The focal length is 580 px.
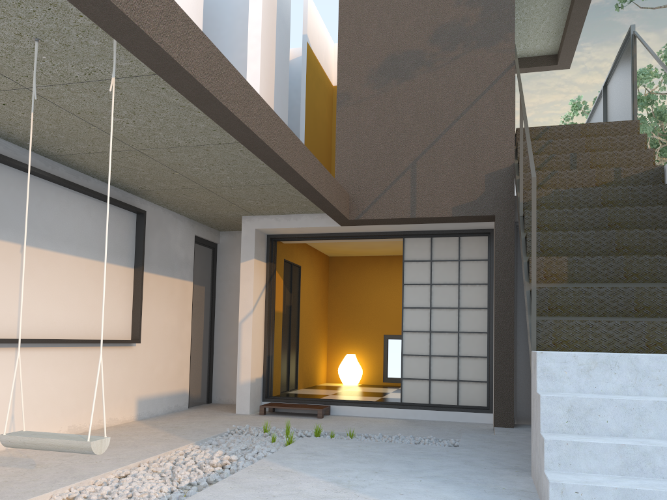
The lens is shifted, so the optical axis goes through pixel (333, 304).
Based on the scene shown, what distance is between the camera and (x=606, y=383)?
299 cm

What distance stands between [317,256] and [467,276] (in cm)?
309

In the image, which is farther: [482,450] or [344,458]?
[482,450]

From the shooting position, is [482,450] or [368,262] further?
[368,262]

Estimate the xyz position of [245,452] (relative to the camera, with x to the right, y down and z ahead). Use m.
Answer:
(-0.65, 1.09, 4.21)

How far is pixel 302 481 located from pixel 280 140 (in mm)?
2177

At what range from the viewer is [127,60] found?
9.31ft

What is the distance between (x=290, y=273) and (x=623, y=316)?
4.73m

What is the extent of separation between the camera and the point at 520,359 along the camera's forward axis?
5.69m

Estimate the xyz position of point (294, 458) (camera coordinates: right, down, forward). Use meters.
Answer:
(-0.26, 1.00, 3.73)

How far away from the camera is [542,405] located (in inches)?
113

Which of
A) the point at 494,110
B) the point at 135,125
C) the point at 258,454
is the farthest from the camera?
the point at 494,110

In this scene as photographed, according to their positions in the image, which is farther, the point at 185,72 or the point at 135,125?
the point at 135,125

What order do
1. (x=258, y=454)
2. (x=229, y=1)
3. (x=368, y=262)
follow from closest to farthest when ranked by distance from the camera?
(x=258, y=454) → (x=229, y=1) → (x=368, y=262)

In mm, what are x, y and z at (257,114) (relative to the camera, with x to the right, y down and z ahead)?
(-454, -1134, 3440)

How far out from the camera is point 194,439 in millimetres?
4638

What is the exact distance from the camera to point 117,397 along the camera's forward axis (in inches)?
210

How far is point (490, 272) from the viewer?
6063mm

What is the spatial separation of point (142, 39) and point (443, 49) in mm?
4051

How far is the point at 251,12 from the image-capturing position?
21.5 ft

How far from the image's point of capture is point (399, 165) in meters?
5.69

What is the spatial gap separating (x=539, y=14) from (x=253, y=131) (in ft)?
20.0

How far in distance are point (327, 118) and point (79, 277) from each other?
5679mm
